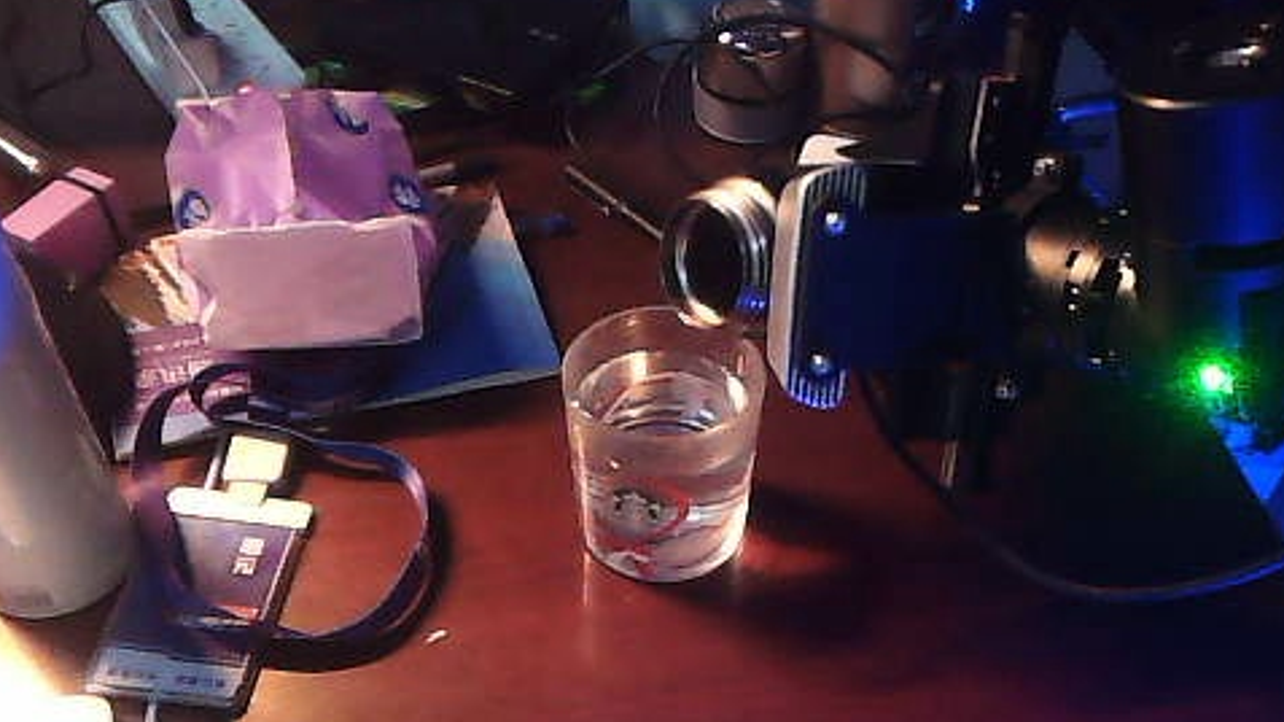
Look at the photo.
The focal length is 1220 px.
1. Can you confirm whether the pink tissue pack is narrower than 20 centimeters?
[a] No
[b] Yes
[b]
2. Please state whether the cup is down or up from the pink tissue pack in the image frame.
[a] up
[b] down
[b]
3. The pink tissue pack is fixed in place; which horizontal direction should the cup be shifted to reach it?
[a] left
[b] right
[a]
4. With the gripper fingers opening to 9 centimeters, is the cup too wide to fit between them?
[a] No
[b] Yes
[a]
